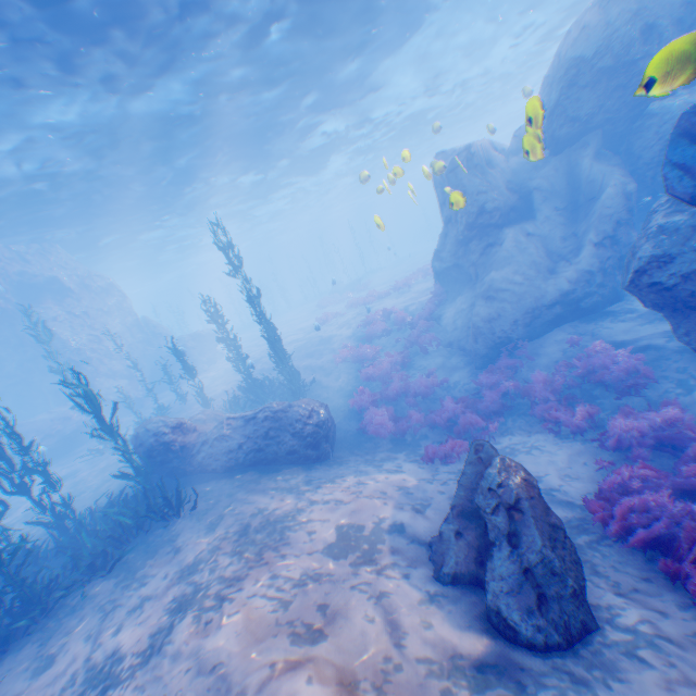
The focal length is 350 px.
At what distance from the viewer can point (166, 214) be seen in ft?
94.1

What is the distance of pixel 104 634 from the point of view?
5.99m

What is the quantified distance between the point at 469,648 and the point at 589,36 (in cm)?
1629

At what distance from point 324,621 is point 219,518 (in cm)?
468

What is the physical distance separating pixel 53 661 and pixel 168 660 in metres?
3.23

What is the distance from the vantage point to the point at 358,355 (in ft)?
61.2

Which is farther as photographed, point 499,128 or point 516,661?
point 499,128

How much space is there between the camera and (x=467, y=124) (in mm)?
42688

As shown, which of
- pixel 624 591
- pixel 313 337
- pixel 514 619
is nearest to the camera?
pixel 514 619

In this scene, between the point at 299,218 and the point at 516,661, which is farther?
the point at 299,218

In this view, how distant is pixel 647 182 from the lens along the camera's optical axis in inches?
476

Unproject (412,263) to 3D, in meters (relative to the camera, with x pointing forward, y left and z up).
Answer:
(42.91, -7.98, 10.39)

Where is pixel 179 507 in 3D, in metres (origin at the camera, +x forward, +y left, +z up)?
(9.29, 4.48, -4.25)

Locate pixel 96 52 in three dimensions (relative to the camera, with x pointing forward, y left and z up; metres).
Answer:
(10.73, 7.76, 9.10)

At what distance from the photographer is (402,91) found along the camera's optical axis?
2402 cm

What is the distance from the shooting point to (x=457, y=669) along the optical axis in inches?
144

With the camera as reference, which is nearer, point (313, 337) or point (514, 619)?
point (514, 619)

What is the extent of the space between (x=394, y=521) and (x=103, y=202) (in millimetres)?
24867

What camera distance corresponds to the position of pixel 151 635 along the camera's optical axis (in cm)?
527

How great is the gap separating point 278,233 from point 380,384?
59.7 meters

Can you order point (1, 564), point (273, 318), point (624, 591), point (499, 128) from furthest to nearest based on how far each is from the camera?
point (499, 128)
point (273, 318)
point (1, 564)
point (624, 591)

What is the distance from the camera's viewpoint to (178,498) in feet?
28.7

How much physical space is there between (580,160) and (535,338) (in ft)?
22.3
